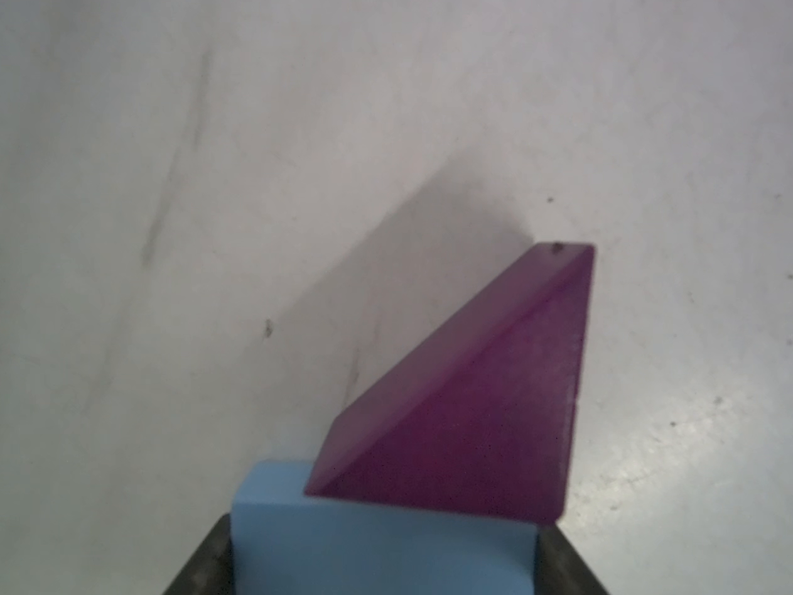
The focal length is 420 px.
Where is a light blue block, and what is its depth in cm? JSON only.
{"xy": [343, 569], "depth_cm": 7.6}
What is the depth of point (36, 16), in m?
0.084
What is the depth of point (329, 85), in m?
0.083
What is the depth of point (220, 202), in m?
0.087
